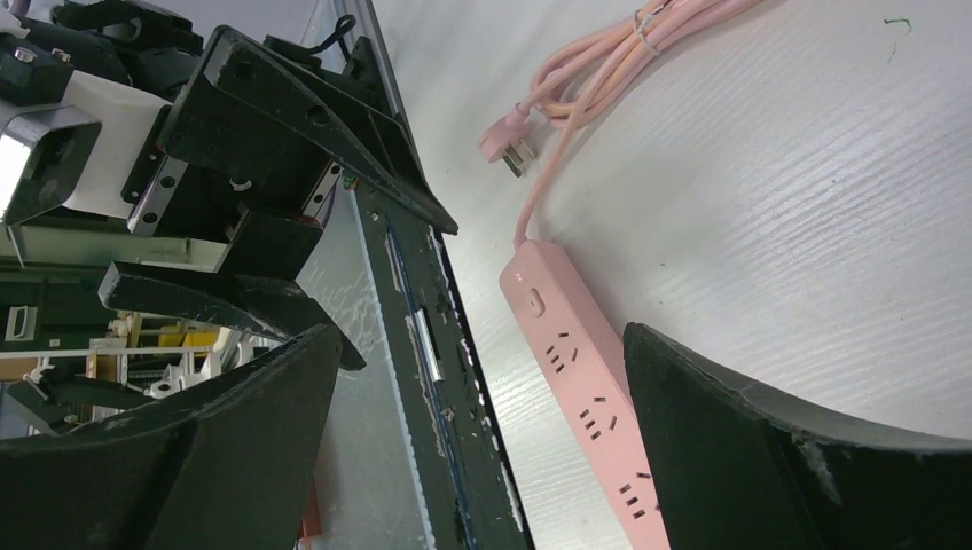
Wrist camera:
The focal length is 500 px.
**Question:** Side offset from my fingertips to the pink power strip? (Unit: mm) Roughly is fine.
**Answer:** Right by 52 millimeters.

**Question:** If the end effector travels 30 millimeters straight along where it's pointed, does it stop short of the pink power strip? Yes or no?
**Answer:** Yes.

